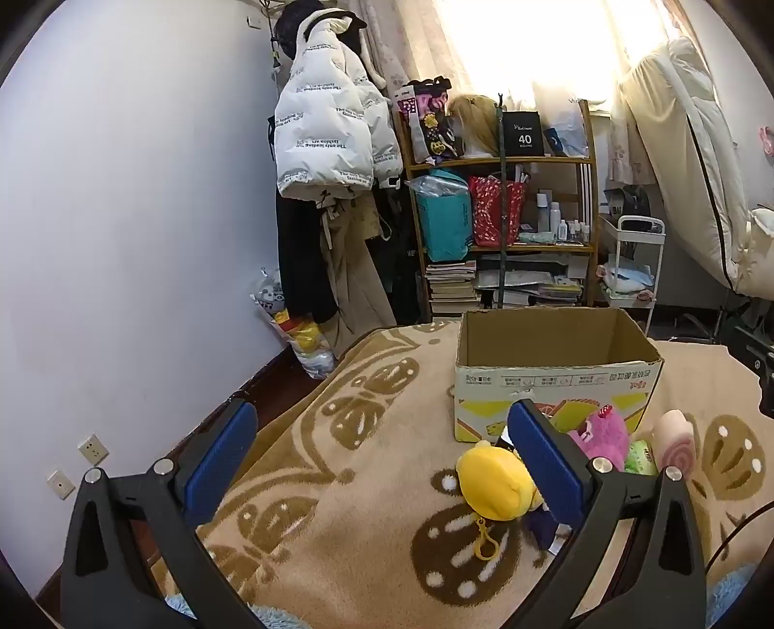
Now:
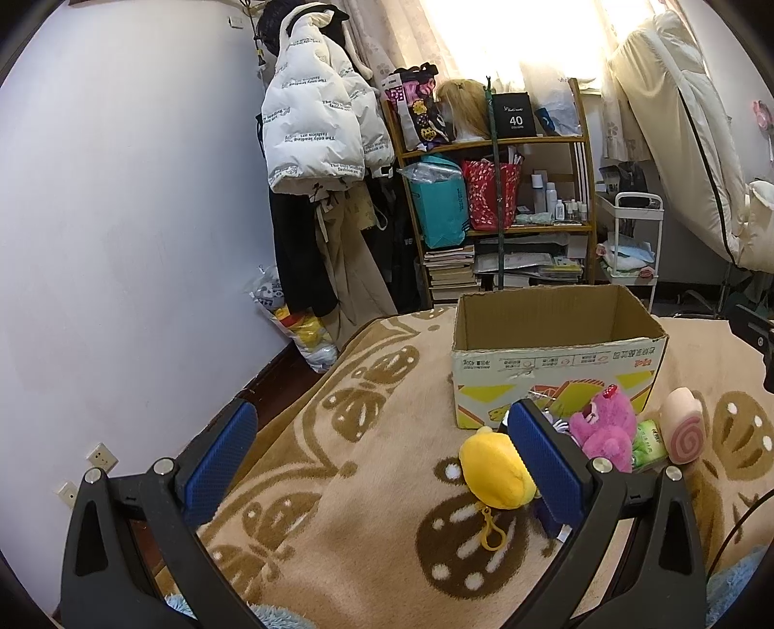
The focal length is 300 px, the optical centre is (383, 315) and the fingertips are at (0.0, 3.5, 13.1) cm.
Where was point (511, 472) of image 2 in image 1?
[508, 485]
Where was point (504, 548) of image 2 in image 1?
[497, 558]
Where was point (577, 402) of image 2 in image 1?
[572, 421]
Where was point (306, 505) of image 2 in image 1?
[302, 510]
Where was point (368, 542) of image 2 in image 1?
[365, 548]
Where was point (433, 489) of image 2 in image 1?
[430, 499]
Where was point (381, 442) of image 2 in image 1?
[380, 452]
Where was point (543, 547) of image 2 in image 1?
[535, 559]
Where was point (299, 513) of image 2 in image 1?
[295, 517]
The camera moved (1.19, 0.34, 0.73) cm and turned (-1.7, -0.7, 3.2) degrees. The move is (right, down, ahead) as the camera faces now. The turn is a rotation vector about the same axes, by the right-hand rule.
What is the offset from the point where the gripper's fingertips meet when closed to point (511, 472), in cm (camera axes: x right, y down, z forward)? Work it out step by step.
Same point in image 1: (508, 485)
Lens distortion: too large to triangulate
Depth by eye ≈ 19.7 cm
Right of the camera ≈ 10.2 cm
Down from the camera ≈ 12.4 cm
From the fingertips = (right, down, depth) - fingertips = (10.2, 12.4, 19.7) - (0.0, 3.5, 13.1) = (10.2, 8.9, 6.6) cm
If I closed now, would that point be between the fingertips? no
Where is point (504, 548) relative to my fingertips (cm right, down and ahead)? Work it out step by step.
Same point in image 1: (497, 558)
Lens distortion: too large to triangulate
Depth by eye ≈ 19.1 cm
Right of the camera ≈ 10.9 cm
Down from the camera ≈ 21.0 cm
From the fingertips = (right, down, depth) - fingertips = (10.9, 21.0, 19.1) - (0.0, 3.5, 13.1) = (10.9, 17.5, 6.0) cm
If I closed now, would that point be between the fingertips? no
